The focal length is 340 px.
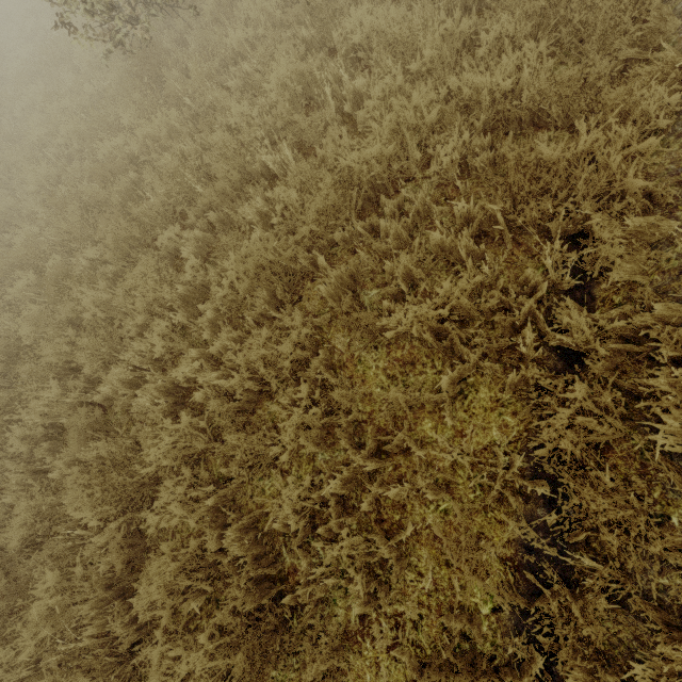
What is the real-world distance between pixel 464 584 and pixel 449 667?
1.54 ft

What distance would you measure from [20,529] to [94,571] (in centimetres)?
91

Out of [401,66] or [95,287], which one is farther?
[95,287]

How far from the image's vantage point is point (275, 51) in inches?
184

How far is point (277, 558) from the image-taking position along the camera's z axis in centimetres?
294

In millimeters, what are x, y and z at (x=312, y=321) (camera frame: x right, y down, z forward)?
(-283, -197, 3412)

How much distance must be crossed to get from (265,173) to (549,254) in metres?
3.53

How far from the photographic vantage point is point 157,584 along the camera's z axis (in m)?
2.80

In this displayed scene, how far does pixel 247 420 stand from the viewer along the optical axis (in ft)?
11.5

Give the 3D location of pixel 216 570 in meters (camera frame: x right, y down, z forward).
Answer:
(-1.10, 2.04, 3.03)

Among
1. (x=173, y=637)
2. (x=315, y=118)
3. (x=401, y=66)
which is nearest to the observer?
(x=173, y=637)

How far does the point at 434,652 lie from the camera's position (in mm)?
2271

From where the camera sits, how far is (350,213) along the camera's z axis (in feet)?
11.9

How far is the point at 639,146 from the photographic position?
2076 mm

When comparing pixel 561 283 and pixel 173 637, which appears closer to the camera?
pixel 561 283

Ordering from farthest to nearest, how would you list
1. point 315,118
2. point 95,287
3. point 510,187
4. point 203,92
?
point 203,92, point 95,287, point 315,118, point 510,187

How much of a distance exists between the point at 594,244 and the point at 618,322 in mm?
675

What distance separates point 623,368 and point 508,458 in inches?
39.1

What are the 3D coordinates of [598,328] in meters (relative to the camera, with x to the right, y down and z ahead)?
(1.90, -0.09, 2.52)

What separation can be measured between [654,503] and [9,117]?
14.9m

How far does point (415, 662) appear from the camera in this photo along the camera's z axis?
2.31 meters

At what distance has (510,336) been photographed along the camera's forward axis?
9.02 feet

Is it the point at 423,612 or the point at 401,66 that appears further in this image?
the point at 401,66
